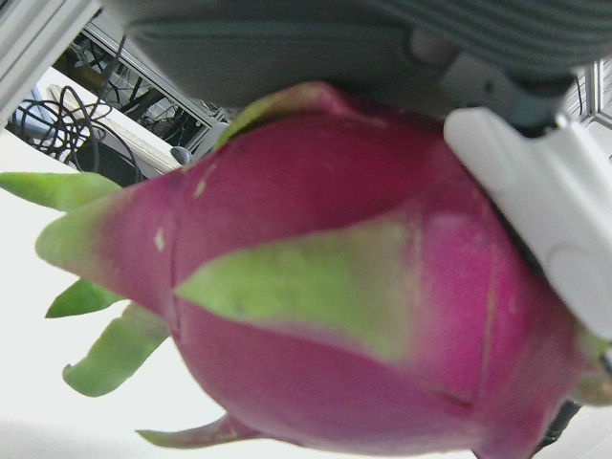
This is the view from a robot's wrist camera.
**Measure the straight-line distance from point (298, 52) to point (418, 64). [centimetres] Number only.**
2.3

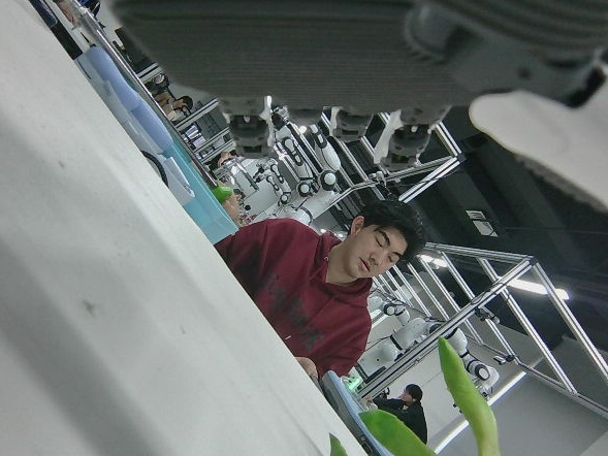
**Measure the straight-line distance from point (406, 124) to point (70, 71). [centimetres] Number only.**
36.6

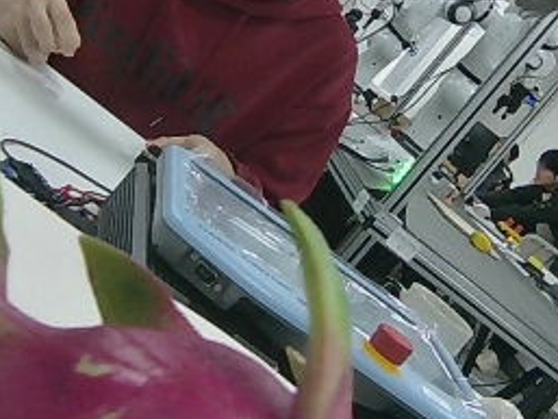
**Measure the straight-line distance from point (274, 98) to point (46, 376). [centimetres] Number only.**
115.9

